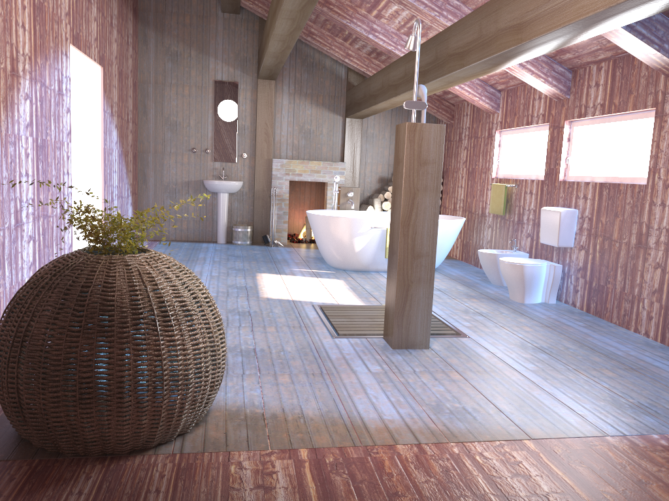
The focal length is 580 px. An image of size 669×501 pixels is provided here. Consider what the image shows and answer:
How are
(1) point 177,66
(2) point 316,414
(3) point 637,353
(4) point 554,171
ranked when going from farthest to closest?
(1) point 177,66 → (4) point 554,171 → (3) point 637,353 → (2) point 316,414

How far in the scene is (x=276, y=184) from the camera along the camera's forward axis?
28.7ft

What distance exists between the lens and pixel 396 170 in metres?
3.83

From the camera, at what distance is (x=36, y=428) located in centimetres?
220

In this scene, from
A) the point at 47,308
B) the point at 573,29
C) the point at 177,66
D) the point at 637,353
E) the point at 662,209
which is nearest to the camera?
the point at 47,308

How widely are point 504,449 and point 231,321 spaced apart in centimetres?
241

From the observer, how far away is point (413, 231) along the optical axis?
3.74m

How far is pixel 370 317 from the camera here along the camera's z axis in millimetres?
4621

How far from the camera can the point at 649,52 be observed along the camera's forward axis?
407 centimetres

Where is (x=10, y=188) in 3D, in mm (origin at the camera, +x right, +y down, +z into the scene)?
(-2120, -404, 3787)

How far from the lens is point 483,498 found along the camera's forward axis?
210 centimetres

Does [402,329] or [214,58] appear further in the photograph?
[214,58]

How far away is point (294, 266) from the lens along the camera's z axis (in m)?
6.95

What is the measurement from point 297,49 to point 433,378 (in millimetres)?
6698

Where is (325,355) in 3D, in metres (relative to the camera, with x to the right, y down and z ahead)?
(-0.06, 0.66, 3.64)

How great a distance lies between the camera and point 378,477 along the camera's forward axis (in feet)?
7.24

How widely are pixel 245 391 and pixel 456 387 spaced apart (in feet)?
3.78

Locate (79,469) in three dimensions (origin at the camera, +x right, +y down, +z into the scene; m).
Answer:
(-0.95, 0.82, 2.16)

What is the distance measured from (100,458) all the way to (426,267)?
2.26 metres

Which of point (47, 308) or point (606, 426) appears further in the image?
point (606, 426)

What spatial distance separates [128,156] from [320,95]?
118 inches

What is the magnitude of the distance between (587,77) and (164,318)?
15.2 ft

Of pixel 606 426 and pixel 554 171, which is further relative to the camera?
pixel 554 171
